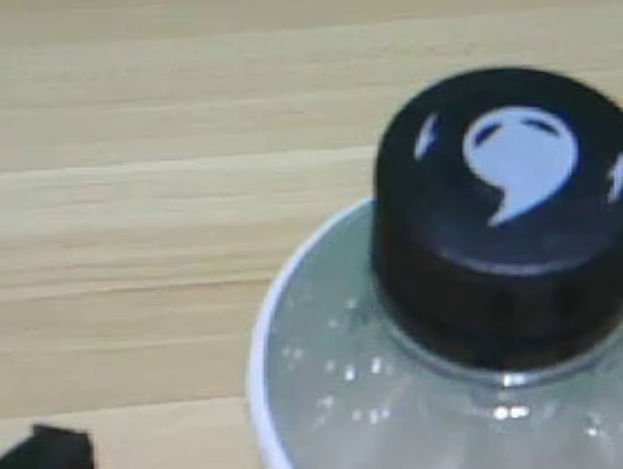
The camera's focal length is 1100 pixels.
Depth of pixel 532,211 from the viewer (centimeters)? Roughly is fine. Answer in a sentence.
The z-distance from the camera to pixel 532,211 is 11 cm.
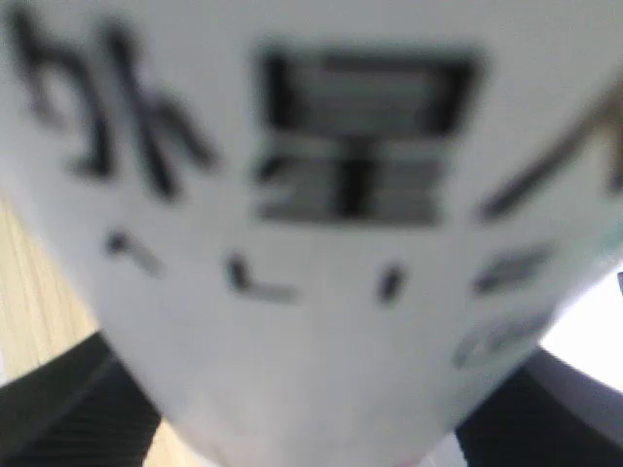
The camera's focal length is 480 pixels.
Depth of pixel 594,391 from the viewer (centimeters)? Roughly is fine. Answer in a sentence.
The z-distance from the camera to pixel 594,391 is 8 cm.
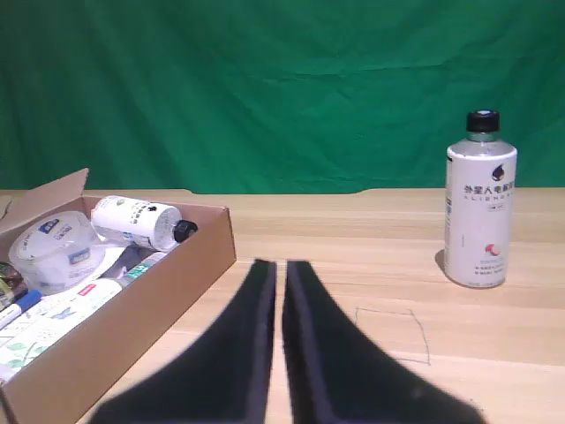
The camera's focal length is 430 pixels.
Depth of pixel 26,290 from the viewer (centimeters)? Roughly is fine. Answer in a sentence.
The z-distance from the camera to pixel 26,290 is 53 cm.
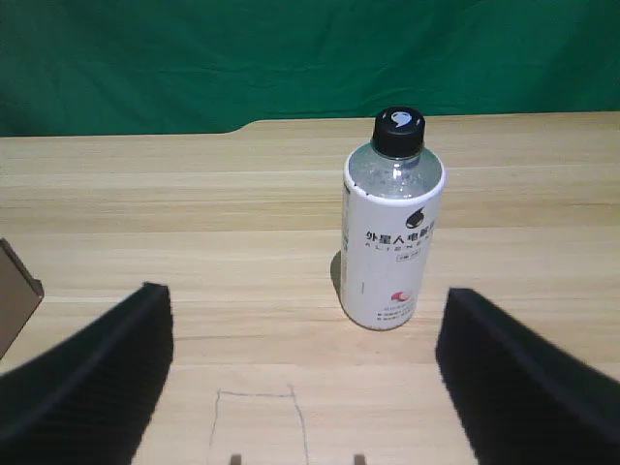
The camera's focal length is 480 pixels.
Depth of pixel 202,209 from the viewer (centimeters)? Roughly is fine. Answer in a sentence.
The z-distance from the camera to pixel 202,209 is 50 cm.
